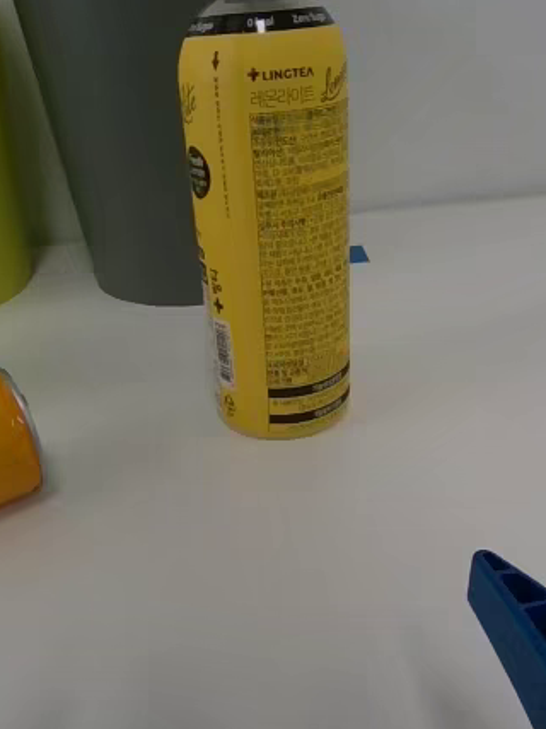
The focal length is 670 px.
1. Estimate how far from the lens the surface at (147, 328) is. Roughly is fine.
about 41 cm
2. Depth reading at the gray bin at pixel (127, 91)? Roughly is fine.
about 37 cm
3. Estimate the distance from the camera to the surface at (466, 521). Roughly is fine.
about 25 cm
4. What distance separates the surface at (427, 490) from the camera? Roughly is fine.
about 26 cm
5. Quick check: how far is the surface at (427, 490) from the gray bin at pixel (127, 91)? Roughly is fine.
about 26 cm
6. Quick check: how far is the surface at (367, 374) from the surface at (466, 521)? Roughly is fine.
about 11 cm
